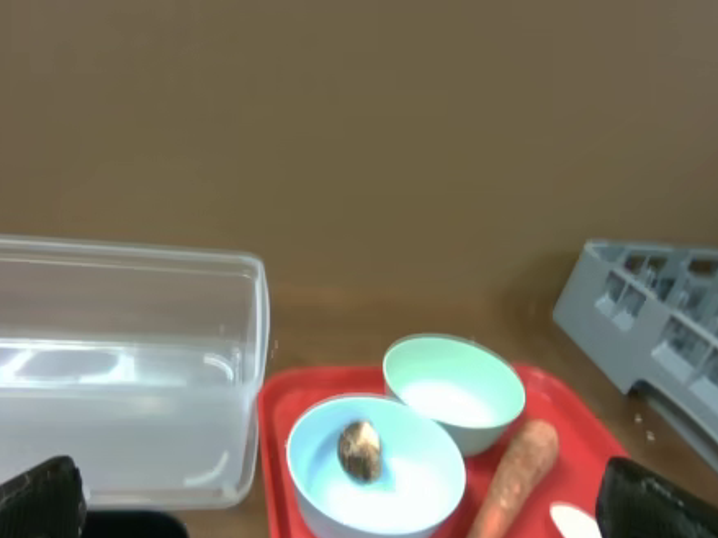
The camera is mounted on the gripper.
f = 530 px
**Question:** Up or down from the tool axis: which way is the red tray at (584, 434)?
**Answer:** down

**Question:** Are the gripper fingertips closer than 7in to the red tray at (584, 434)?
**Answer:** no

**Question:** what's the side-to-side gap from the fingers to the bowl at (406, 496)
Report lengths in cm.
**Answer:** right 4.4cm

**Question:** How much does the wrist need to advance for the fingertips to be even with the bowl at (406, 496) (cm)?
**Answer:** ~20.5cm

